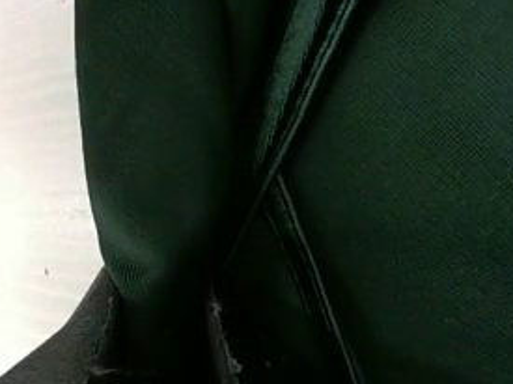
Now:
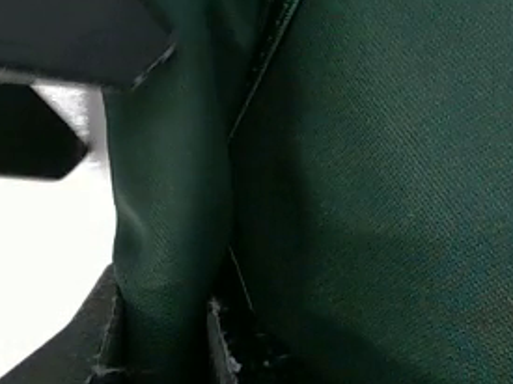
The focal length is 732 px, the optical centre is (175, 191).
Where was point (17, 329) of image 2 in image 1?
hidden
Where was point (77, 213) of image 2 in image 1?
hidden
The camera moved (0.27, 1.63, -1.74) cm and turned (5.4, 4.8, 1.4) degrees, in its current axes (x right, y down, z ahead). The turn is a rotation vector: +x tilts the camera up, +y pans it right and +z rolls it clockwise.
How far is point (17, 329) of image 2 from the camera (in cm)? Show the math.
Match in image 1: hidden, so can't triangulate
Estimated depth ≈ 21.4 cm
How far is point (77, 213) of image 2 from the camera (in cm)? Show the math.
Match in image 1: hidden, so can't triangulate
Estimated depth ≈ 18.8 cm
